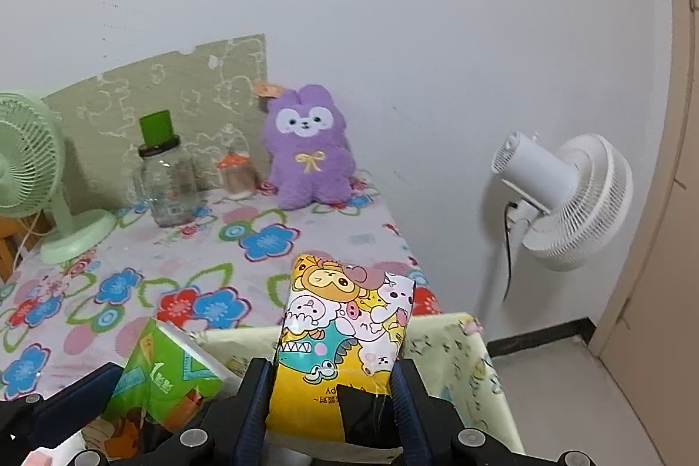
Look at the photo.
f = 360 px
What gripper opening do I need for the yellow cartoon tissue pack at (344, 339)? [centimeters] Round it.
Approximately 4 centimeters.
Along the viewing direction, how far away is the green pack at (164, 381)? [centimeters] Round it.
About 12 centimeters.
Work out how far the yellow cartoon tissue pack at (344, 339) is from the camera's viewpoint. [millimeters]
Roughly 117 millimeters.
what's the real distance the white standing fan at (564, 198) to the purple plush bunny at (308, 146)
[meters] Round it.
Roughly 0.46 meters in a straight line.
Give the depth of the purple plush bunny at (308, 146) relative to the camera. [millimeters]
527 millimeters or so.
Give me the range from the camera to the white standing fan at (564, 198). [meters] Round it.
Its depth is about 0.55 meters.
